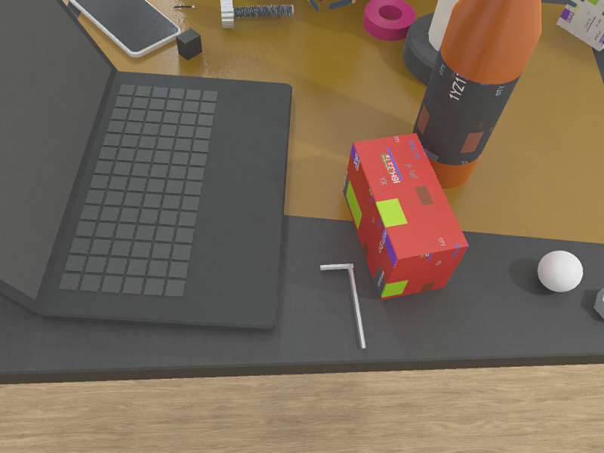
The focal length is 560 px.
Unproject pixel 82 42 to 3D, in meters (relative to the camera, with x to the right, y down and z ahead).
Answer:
(-0.237, -0.199, 0.607)

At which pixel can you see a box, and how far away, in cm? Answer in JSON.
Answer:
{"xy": [402, 216], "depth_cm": 49.0}

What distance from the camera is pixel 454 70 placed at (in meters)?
0.490

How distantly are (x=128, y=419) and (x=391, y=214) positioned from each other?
1025mm

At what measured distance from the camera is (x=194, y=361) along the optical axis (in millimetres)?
489

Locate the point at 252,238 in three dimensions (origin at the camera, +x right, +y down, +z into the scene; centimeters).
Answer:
(-4.8, 1.1, 54.7)

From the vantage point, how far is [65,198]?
0.544m

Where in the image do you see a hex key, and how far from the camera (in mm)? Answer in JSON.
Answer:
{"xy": [354, 298], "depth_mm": 527}

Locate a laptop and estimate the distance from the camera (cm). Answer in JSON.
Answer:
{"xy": [134, 184], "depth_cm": 57.2}

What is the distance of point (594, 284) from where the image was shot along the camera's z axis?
0.556 meters

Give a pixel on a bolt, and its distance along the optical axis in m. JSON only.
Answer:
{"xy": [251, 12], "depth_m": 0.721}

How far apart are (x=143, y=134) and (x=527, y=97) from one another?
46.4 cm

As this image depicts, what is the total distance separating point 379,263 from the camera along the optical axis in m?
0.516

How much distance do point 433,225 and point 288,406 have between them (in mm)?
944

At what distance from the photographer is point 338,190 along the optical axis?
0.600 meters

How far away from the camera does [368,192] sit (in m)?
0.513

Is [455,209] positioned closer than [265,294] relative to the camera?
No

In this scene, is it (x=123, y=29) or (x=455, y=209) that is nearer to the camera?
(x=455, y=209)

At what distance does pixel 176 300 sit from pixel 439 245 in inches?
9.34

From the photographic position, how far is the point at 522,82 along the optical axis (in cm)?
71.1

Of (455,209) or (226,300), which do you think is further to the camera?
(455,209)
